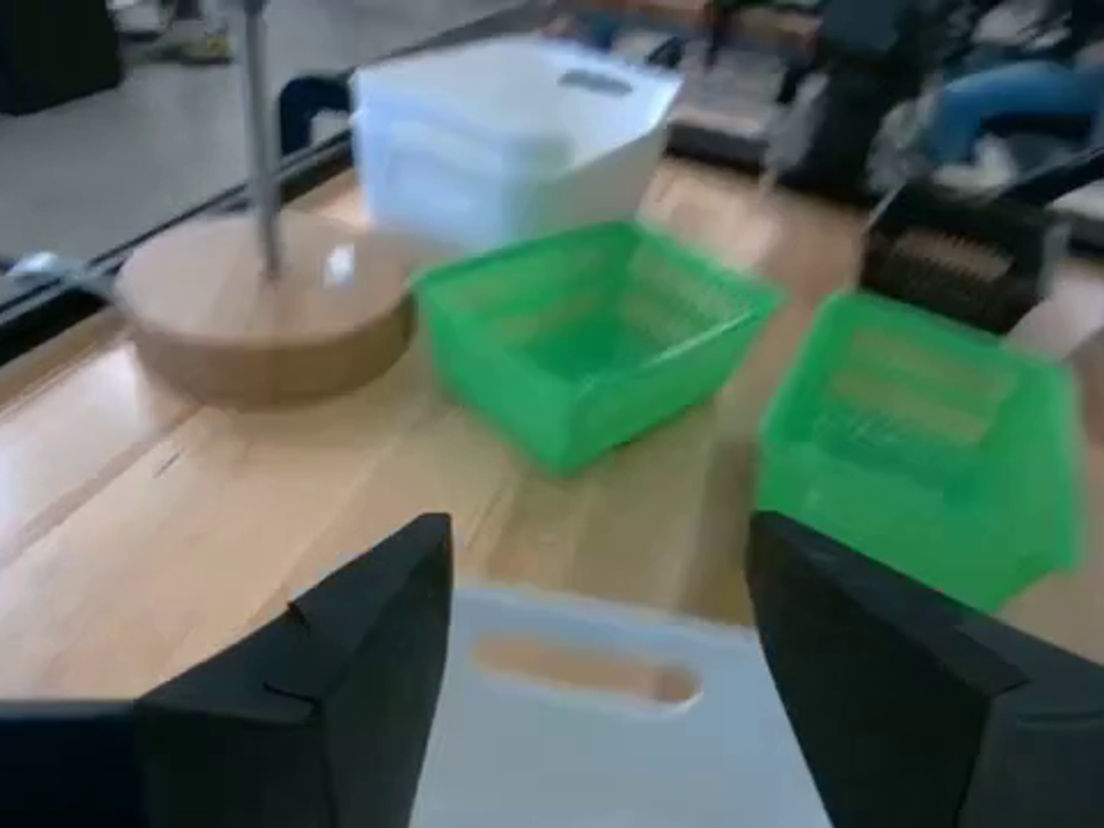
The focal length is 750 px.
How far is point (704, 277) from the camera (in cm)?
39.3
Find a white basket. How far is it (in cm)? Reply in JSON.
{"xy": [509, 125], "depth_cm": 40.0}
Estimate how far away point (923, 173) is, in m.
0.641
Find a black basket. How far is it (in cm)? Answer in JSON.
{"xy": [955, 240], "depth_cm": 55.1}
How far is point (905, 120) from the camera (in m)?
0.638
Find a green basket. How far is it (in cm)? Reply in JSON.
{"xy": [592, 325], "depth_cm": 43.7}
